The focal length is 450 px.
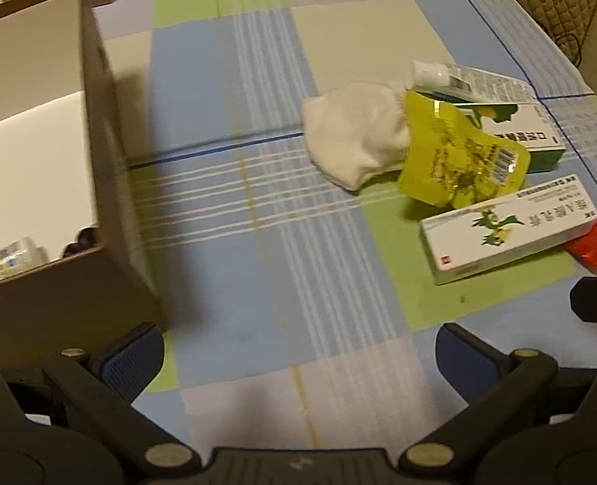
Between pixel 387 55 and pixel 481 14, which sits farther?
pixel 481 14

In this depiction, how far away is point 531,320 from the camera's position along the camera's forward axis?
26.5 centimetres

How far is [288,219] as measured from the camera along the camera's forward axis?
11.73 inches

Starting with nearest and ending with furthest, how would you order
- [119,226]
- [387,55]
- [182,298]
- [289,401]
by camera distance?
[119,226] < [289,401] < [182,298] < [387,55]

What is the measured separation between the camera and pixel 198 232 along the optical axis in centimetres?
29.1

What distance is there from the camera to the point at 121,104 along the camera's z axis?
0.341 metres

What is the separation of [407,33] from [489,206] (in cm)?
22.4

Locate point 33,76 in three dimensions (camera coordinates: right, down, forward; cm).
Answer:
(-22.1, -13.5, 30.6)

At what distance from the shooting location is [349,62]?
371 mm

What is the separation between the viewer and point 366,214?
30.2 centimetres

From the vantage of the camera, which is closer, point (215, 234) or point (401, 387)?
point (401, 387)

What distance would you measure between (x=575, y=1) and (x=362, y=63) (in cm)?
68.8

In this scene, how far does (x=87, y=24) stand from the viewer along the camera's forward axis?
0.786 feet

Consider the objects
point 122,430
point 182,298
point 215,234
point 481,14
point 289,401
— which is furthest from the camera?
point 481,14

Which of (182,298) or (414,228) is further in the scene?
(414,228)

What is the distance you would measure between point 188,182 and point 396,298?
0.163m

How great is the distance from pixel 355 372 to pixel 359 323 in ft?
0.102

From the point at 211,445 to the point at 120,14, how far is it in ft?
1.362

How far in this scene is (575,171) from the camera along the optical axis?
12.86 inches

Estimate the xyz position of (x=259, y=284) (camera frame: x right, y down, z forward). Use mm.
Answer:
(-24, 26, 275)

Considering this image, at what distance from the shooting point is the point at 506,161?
0.293 meters

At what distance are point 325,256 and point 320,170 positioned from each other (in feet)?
0.216

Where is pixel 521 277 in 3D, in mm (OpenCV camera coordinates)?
(153, 26, 280)
